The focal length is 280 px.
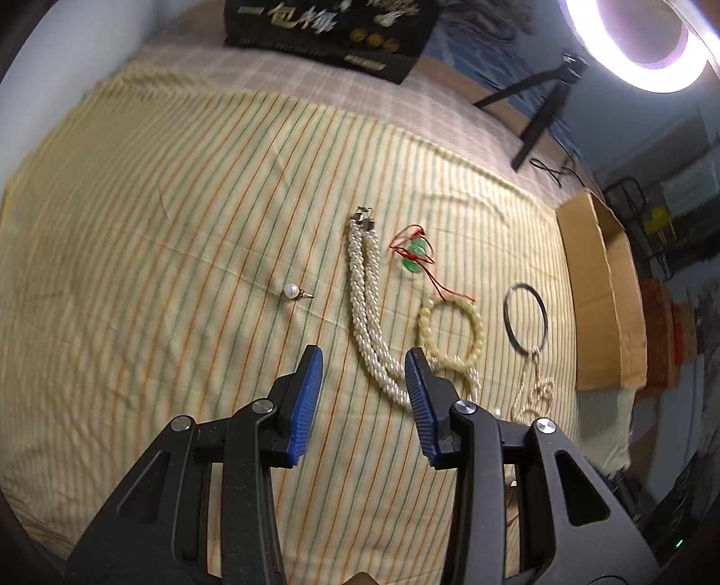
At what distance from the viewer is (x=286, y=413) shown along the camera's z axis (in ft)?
0.248

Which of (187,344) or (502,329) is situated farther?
(502,329)

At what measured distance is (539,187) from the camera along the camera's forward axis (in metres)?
0.323

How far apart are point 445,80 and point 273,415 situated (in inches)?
18.30

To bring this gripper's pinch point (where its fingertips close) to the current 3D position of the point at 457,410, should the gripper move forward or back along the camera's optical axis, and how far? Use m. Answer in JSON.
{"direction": "back", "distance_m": 0.057}

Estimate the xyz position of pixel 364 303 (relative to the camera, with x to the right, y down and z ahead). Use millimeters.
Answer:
(2, 12, 173)

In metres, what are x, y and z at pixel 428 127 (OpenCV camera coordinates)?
(0.073, -0.171, 0.261)

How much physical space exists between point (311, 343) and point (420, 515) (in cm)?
15.0

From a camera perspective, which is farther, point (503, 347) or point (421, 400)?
point (503, 347)

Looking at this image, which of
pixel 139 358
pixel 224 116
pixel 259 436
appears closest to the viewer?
pixel 259 436

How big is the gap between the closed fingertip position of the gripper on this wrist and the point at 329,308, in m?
0.045

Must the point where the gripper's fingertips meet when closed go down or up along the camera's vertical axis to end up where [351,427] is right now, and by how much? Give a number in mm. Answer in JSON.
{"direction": "down", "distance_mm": 51}

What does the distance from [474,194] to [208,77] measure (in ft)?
0.960

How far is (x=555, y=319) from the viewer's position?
243 mm

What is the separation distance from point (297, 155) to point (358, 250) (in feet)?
0.293

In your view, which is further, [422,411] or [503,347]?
[503,347]

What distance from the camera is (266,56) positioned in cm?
21.8

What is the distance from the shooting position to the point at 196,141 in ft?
0.527

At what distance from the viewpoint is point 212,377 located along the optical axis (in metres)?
0.130

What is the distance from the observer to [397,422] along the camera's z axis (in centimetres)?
16.0

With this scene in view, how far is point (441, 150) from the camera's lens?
0.248m

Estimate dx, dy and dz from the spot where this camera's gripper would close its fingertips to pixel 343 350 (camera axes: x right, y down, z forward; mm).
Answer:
(-11, 5, 31)

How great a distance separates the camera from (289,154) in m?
0.188

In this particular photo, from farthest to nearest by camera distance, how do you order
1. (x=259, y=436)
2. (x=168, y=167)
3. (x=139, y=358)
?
(x=168, y=167)
(x=139, y=358)
(x=259, y=436)

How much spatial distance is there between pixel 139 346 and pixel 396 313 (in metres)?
0.164

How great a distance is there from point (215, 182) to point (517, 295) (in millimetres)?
266

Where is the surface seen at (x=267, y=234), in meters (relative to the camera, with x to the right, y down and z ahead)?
(-0.059, -0.031, 0.164)
